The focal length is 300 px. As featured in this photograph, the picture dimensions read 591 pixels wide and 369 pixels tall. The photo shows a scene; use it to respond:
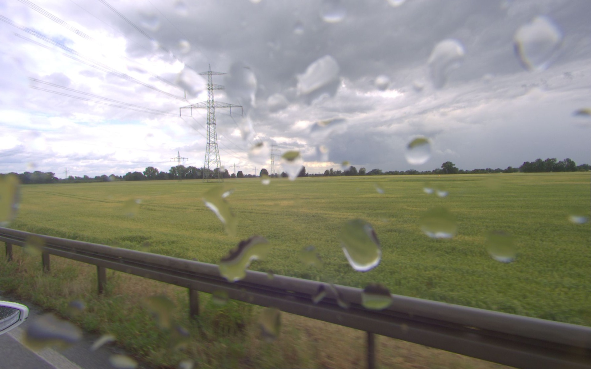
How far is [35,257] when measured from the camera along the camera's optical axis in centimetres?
615

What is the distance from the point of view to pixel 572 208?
24.2m

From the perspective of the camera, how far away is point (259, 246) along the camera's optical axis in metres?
11.5

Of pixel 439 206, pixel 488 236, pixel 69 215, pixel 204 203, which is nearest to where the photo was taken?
pixel 488 236

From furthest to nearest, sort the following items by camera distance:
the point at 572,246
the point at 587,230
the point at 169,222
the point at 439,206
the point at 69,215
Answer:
1. the point at 439,206
2. the point at 69,215
3. the point at 169,222
4. the point at 587,230
5. the point at 572,246

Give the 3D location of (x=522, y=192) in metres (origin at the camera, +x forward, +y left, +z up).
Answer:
(42.94, -32.23, -0.28)

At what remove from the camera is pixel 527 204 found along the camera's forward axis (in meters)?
27.3

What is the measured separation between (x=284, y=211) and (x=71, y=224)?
14.0m

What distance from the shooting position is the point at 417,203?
30227mm

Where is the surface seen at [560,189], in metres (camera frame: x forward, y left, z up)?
(46.13, -40.35, 0.03)

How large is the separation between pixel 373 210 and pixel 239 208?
38.3 ft

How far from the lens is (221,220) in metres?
19.5

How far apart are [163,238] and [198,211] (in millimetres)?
12577

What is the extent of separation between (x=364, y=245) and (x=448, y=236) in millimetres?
4193

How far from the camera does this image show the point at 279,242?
12696 millimetres

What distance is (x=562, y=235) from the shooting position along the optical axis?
1353 centimetres

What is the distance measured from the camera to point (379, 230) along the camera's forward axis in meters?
15.0

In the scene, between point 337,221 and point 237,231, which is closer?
point 237,231

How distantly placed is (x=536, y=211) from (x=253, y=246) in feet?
72.7

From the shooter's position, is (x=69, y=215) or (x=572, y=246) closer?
(x=572, y=246)

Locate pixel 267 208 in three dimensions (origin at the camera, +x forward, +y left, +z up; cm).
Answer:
(2642, 245, -155)

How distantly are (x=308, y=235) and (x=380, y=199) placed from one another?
77.3 feet

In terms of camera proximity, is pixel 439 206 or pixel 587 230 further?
pixel 439 206
